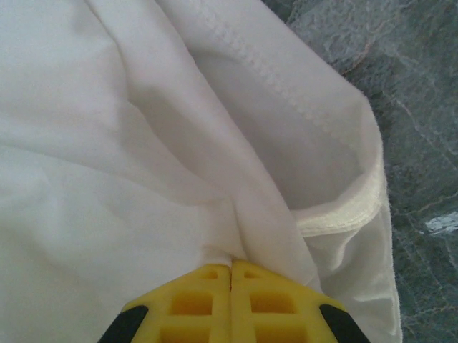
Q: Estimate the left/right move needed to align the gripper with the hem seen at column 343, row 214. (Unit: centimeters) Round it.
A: 3 cm to the right
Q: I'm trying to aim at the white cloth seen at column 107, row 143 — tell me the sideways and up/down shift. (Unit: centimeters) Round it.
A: 4 cm to the left, 4 cm up
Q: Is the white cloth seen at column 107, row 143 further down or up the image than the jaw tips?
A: up
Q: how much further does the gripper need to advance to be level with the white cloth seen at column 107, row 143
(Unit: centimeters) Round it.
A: around 2 cm
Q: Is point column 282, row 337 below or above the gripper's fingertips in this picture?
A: below
